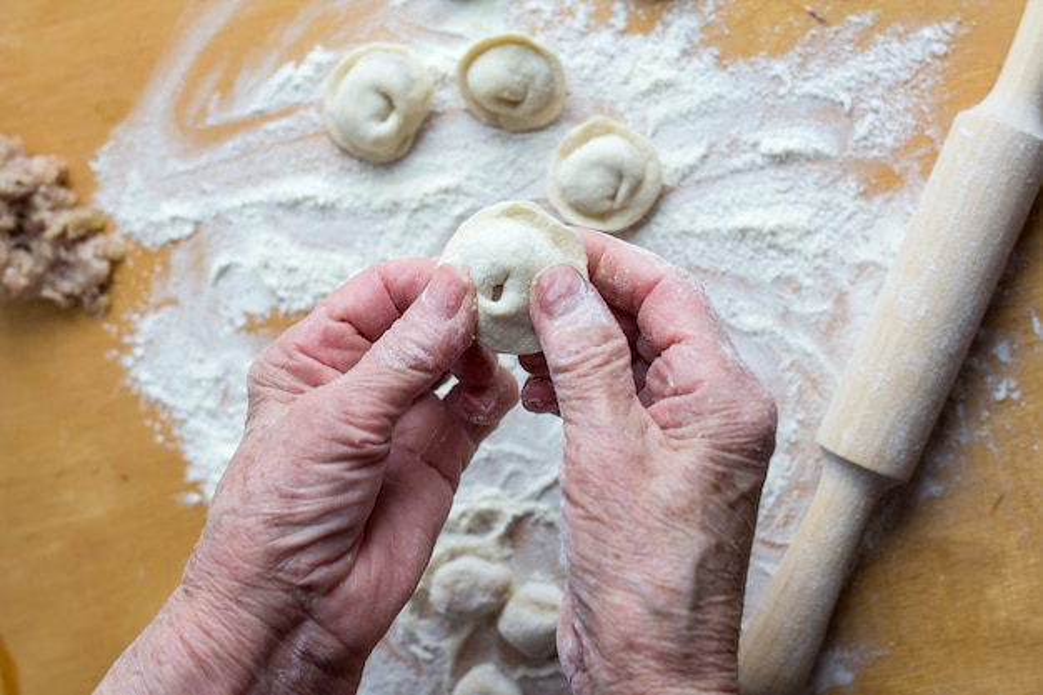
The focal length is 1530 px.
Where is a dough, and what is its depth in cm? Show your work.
Pixel: (510, 267)
Edges: (497, 350), (522, 204)
Apparent size = sqrt((522 - 497)**2 + (350 - 204)**2) = 148 px
True size ~ 4.7 cm
Depth = focal length * true size / apparent size = 1530 * 4.7 / 148 = 48.6 cm
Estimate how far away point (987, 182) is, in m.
0.556
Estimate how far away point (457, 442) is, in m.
0.536
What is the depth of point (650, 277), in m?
0.498
